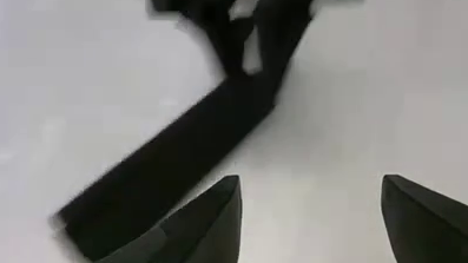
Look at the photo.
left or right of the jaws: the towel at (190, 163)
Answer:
The towel at (190, 163)? left.
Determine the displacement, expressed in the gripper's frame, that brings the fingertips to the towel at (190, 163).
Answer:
It's 0.092 metres left, 0.096 metres down and 0.234 metres forward in the gripper's frame.
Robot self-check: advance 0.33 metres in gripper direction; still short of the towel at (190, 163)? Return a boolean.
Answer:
false
